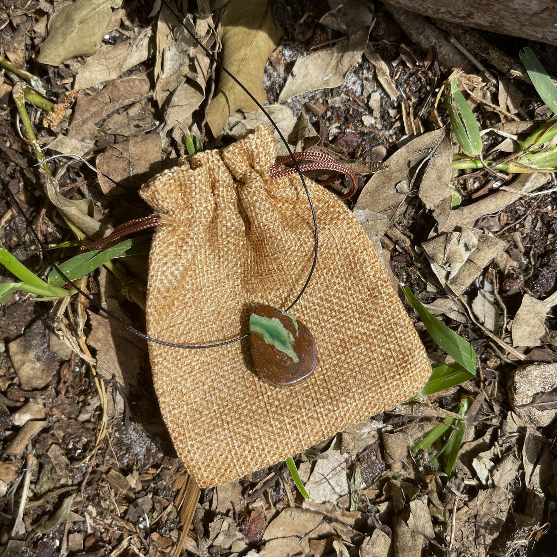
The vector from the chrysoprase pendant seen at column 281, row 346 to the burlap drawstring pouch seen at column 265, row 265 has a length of 0.034 metres.
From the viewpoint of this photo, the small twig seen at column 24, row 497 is 0.270 metres away.
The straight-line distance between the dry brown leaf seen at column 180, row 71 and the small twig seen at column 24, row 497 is 0.183 metres.
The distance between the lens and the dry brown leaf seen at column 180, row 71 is 0.275 metres.
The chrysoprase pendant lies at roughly 0.239 metres from the camera.
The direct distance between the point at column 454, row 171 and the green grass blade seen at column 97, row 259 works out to 0.150 metres.
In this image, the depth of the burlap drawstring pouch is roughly 0.257 metres.
